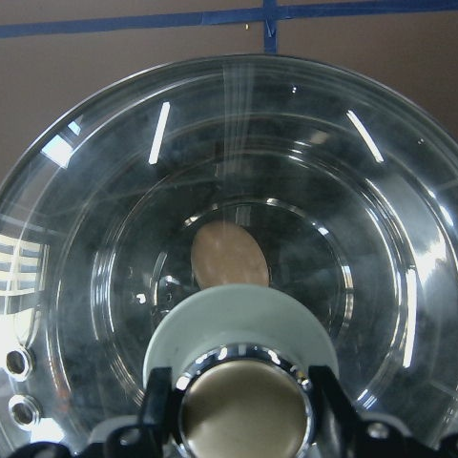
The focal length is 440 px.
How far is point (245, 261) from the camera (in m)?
0.269
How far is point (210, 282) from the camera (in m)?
0.258
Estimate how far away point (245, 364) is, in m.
0.136
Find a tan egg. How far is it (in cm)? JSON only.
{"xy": [226, 255], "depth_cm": 26.6}
